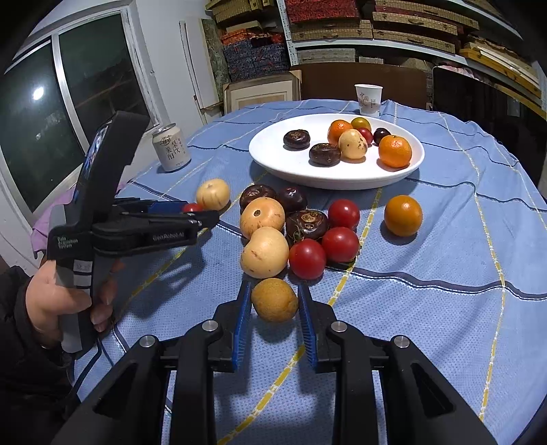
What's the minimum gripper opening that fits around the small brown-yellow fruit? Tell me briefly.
Around 2.4cm across.
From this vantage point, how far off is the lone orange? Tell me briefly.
Close to 15.5cm.
